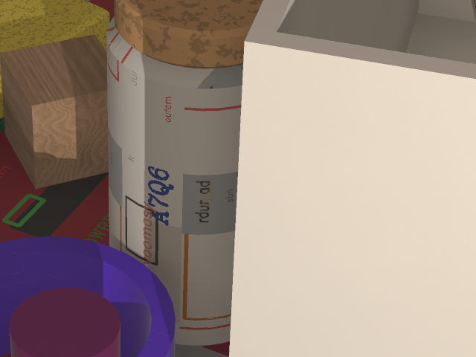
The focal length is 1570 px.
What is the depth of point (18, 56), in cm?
69.0
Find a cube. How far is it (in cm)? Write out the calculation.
Position in the image: (57, 109)
Edges: (52, 43), (61, 182)
Size in the image = √((61 − 52)² + (182 − 43)²) = 139 px
Physical size ≈ 6.3 cm
Depth = focal length × physical size ÷ size in the image = 1570 × 6.3 ÷ 139 = 71.2 cm
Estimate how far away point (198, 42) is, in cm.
52.4
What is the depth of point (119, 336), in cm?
42.7
